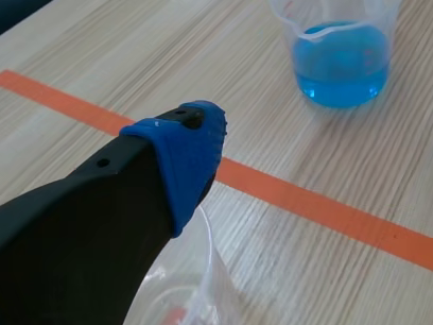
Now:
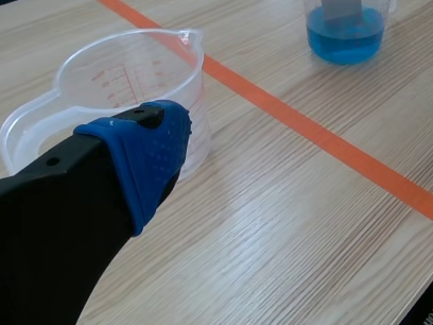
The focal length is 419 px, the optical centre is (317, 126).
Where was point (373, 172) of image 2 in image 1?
out of view
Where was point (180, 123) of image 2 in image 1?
on the gripper
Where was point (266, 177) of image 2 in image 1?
[327, 320]
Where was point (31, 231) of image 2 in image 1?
on the gripper
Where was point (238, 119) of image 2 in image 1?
[253, 232]
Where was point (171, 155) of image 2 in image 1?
on the gripper
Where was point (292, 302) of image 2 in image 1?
out of view
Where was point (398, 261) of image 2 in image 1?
out of view
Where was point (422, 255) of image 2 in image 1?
out of view
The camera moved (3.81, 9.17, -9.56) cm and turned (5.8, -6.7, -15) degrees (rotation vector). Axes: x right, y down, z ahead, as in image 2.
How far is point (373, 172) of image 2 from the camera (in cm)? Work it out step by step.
Same point in image 1: out of view, so can't triangulate
Depth by eye ≈ 31.5 cm
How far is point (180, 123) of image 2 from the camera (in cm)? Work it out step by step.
Same point in image 1: it moves with the camera, so can't triangulate
Depth by eye ≈ 10.7 cm
